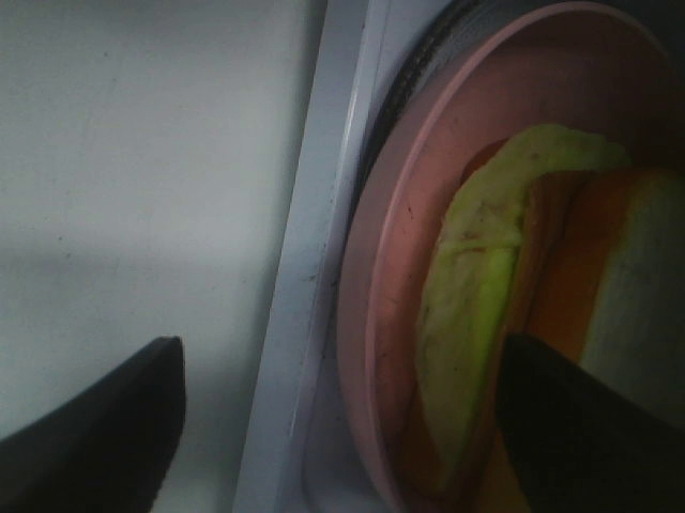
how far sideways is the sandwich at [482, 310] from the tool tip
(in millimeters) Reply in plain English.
That's 51 millimetres to the right.

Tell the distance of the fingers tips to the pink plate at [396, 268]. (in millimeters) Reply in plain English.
I estimate 69 millimetres.

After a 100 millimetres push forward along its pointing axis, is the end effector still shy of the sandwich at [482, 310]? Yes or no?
No

